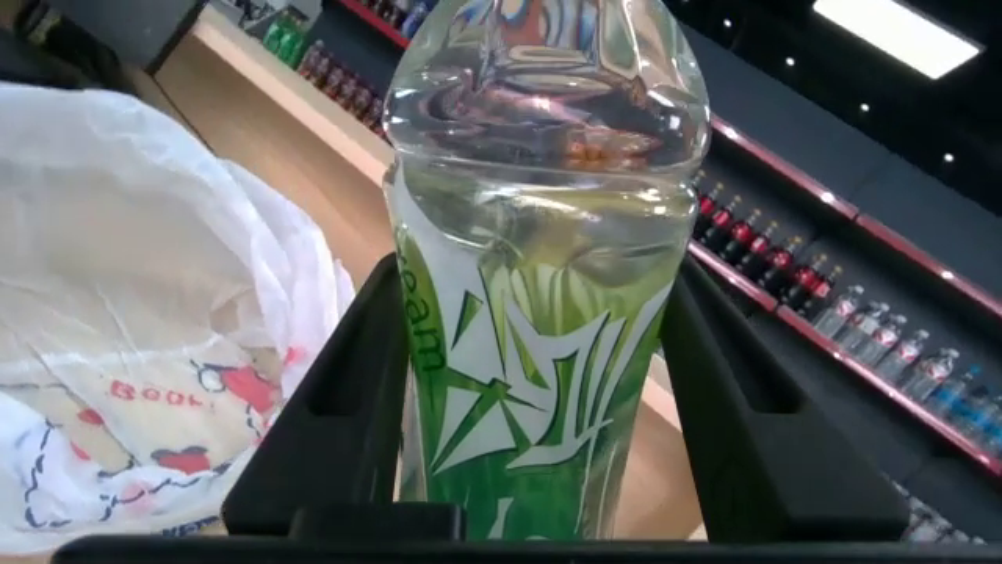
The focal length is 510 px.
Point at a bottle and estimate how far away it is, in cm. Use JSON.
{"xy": [874, 347], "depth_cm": 174.3}
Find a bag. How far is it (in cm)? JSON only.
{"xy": [176, 287], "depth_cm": 43.3}
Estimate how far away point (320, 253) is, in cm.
43.2
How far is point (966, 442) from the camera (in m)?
1.65
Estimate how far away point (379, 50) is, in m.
2.19
